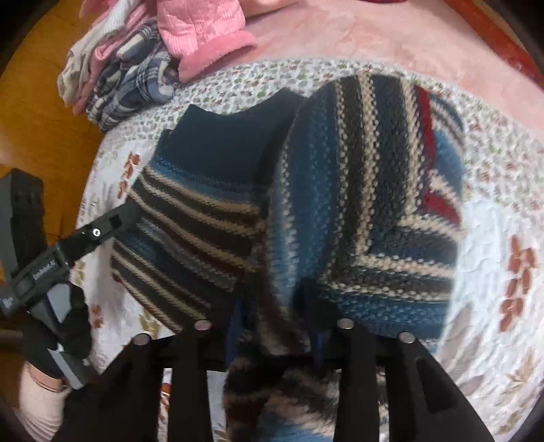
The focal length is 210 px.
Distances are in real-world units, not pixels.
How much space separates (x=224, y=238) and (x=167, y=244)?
79 mm

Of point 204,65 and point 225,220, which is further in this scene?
point 204,65

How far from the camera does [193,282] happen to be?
19.0 cm

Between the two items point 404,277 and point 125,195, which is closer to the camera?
point 404,277

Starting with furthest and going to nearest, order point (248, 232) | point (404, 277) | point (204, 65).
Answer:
point (204, 65) → point (248, 232) → point (404, 277)

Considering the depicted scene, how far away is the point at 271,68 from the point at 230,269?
27.5cm

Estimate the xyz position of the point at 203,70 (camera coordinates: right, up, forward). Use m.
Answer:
(-0.124, 0.290, 0.278)

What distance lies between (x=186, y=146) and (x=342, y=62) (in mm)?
230

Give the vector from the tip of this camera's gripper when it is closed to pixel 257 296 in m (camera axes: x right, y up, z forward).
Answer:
(-0.009, 0.002, -0.022)

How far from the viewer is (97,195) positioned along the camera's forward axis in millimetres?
386

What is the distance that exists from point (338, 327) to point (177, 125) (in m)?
0.271

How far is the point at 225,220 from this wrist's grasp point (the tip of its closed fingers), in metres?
0.084

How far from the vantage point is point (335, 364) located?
0.201ft

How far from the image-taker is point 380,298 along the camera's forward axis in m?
0.092

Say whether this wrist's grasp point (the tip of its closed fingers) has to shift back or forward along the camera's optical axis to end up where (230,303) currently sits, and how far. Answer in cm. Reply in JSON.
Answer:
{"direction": "back", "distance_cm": 4.0}

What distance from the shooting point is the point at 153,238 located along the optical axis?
0.720 feet

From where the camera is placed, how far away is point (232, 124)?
8.28 inches

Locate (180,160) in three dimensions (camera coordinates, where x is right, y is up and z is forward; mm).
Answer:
(-107, 84, 219)

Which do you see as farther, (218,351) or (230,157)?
(230,157)

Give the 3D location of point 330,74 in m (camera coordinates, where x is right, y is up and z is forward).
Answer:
(0.072, 0.193, 0.195)

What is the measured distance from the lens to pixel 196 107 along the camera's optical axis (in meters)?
0.225

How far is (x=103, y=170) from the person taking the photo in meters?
0.393

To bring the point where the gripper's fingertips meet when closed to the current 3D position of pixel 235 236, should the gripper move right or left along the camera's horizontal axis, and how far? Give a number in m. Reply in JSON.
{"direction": "left", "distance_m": 0.033}

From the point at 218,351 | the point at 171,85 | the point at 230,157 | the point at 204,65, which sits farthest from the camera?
the point at 171,85

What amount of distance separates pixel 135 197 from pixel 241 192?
6.39 inches

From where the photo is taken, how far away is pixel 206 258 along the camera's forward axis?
0.187 m

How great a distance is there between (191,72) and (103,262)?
1.290 ft
